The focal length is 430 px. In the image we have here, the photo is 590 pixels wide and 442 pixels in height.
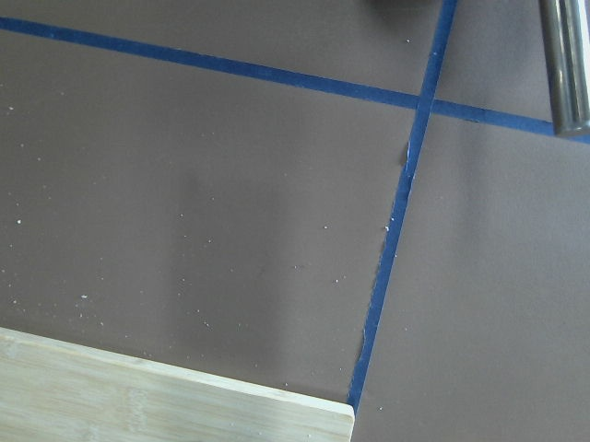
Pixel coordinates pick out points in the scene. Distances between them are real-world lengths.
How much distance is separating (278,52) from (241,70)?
0.03m

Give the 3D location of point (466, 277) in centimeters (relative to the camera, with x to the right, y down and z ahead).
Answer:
(12.9, 4.4, 32.3)

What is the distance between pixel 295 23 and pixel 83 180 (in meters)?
0.20

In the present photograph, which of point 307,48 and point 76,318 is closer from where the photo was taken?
point 307,48

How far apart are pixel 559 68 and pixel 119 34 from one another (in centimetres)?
29.6

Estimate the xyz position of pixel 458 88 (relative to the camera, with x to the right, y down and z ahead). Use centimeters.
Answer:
(11.8, -9.5, 30.9)

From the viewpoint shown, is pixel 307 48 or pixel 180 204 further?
pixel 180 204

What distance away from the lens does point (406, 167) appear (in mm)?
318

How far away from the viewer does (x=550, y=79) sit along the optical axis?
20.9 centimetres

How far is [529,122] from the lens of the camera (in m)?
0.31

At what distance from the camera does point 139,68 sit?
0.33m

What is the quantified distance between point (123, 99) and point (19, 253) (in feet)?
0.51

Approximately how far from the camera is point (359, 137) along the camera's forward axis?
318mm

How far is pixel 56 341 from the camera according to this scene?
35.1 centimetres

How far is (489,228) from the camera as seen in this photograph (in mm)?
318

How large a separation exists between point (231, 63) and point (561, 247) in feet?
0.92

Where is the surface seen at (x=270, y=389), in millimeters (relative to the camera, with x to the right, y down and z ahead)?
(-21, 136, 342)

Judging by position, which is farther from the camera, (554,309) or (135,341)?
(135,341)

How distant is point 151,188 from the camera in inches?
13.21

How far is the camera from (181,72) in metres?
0.32

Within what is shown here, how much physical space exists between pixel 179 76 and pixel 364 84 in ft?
0.46
